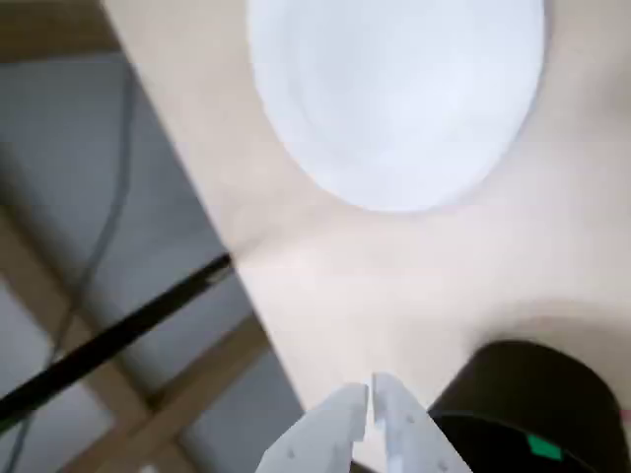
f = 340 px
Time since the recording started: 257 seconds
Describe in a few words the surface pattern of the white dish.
Plain, with no visible pattern

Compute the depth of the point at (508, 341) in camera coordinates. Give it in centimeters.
23.8

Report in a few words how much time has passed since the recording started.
257 seconds

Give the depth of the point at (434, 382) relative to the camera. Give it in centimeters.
29.6

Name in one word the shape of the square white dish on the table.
Round

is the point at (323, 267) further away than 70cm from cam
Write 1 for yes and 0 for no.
0

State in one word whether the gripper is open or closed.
Closed

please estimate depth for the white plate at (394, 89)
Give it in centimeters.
19.8

